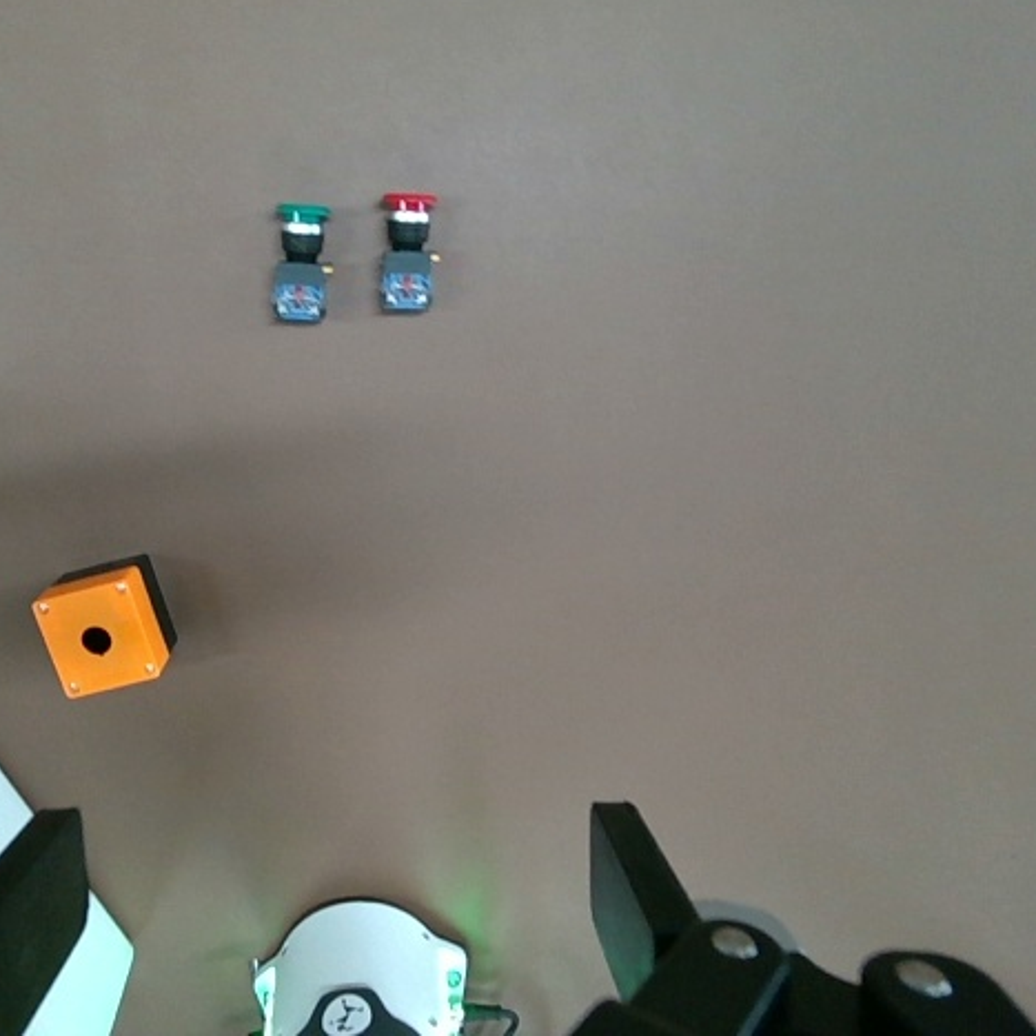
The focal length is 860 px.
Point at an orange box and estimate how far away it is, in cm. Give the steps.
Pixel: (107, 626)
Opposite edges: (48, 647), (166, 608)
Apparent size = sqrt((166 - 48)**2 + (647 - 608)**2) = 124 px
True size ~ 8.8 cm
Distance = focal length * true size / apparent size = 860 * 8.8 / 124 = 61.0 cm
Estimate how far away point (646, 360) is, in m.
0.637
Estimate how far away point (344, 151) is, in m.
0.594
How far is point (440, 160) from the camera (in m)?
0.597
